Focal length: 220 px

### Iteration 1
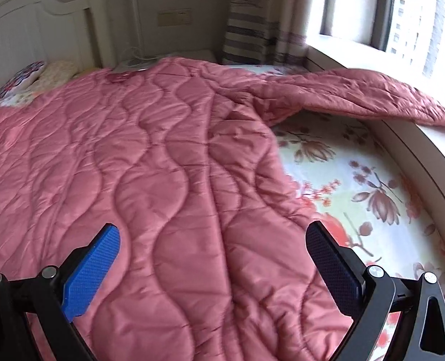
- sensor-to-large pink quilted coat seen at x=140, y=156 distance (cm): 24.8

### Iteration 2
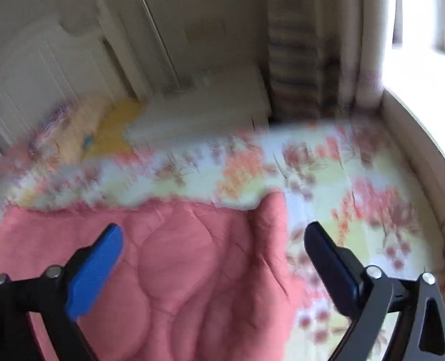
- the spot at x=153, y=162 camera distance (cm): 39.5
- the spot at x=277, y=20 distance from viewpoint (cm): 54.8
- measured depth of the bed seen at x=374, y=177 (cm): 26.3

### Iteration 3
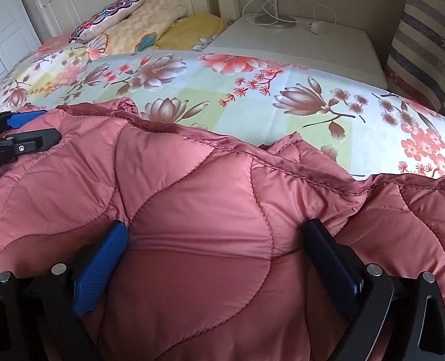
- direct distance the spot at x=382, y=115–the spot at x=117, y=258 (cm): 24.5
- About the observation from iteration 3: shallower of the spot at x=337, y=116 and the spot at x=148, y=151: spot at x=148, y=151
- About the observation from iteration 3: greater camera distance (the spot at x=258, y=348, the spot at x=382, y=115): spot at x=382, y=115
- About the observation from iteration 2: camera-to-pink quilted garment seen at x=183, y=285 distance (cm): 19.6
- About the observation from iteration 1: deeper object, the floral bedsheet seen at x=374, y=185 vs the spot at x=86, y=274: floral bedsheet seen at x=374, y=185
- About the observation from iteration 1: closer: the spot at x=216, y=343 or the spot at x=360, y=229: spot at x=216, y=343
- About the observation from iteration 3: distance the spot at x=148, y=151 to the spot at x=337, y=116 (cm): 16.2
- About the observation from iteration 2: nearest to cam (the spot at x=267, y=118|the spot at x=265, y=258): spot at x=265, y=258
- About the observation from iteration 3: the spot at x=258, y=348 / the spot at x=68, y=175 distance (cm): 13.9
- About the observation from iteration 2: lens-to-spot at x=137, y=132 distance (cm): 77.7
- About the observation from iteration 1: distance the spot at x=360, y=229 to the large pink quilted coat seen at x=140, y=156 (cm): 26.4
